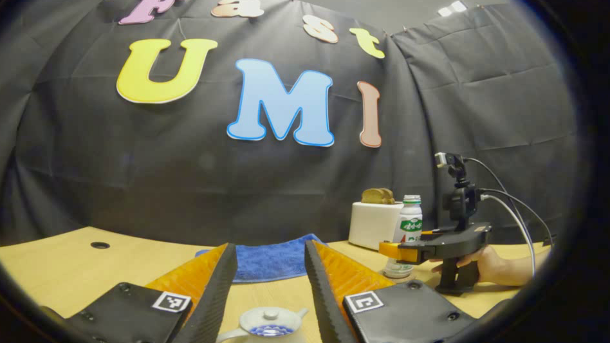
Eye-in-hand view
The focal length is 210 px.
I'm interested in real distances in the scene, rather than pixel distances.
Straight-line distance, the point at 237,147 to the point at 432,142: 88cm.
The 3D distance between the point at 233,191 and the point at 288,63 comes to 56cm.
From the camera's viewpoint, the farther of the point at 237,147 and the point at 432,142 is the point at 432,142.
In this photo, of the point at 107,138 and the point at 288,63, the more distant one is the point at 288,63.
